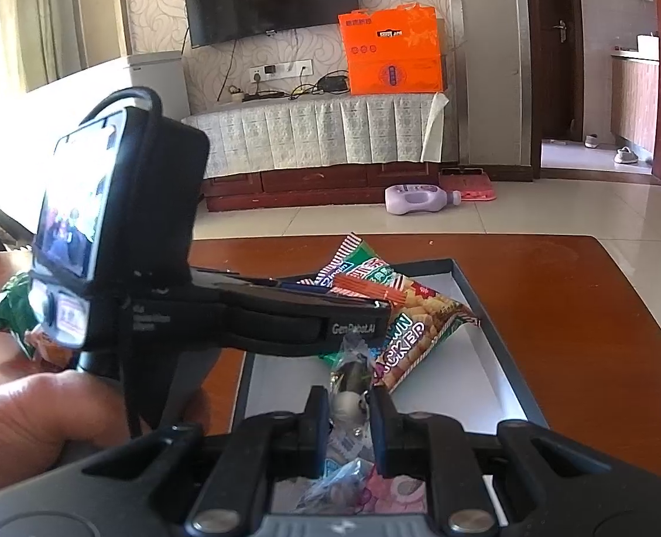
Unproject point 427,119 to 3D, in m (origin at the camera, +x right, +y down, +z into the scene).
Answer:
(0.424, -0.664, 1.841)

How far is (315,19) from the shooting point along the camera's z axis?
6.808ft

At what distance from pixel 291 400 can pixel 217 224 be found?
1.913m

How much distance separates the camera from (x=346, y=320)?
0.607ft

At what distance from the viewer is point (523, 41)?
6.342ft

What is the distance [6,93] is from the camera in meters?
1.999

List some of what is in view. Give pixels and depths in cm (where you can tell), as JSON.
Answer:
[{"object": "small clear-wrapped candy", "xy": [349, 397]}, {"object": "cracker bag", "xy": [412, 339], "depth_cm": 29.3}]

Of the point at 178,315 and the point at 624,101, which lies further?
the point at 624,101

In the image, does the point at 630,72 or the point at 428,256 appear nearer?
the point at 428,256

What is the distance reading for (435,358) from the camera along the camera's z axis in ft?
1.094

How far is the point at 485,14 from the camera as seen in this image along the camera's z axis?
1.915 meters

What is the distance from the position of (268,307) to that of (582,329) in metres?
0.313

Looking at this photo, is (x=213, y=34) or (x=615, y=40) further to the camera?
(x=615, y=40)

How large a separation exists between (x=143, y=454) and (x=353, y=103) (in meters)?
1.970

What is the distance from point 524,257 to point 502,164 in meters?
2.022

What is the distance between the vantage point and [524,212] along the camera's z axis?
1870 mm

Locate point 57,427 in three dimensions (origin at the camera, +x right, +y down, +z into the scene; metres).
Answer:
(-0.106, 0.060, 0.137)

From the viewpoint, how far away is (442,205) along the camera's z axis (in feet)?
6.366
